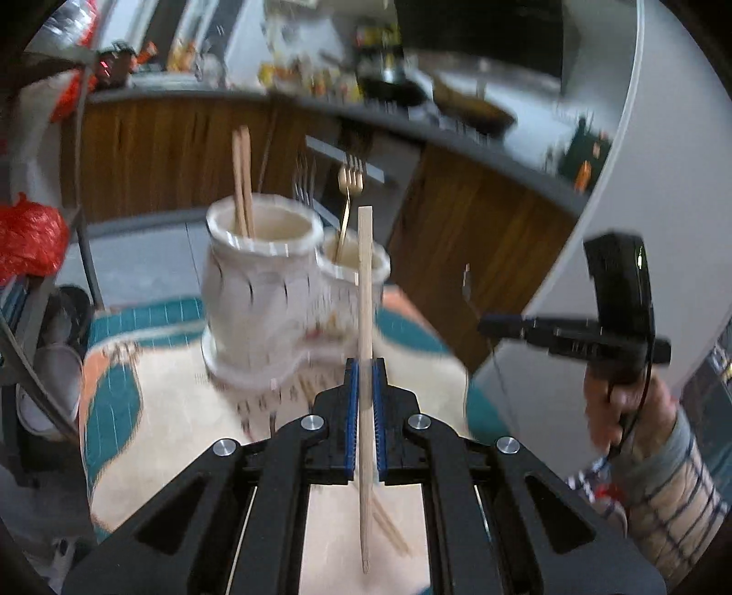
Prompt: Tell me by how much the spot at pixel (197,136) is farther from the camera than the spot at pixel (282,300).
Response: About 34.4 inches

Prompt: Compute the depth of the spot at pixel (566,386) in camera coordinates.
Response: About 14.1 inches

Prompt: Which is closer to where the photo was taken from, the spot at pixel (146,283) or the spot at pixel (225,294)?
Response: The spot at pixel (225,294)

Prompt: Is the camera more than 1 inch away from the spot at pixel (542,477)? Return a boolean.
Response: True

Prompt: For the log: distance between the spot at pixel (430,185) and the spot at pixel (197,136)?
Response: About 47.3 inches

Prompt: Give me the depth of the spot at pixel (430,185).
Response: About 25.3 inches

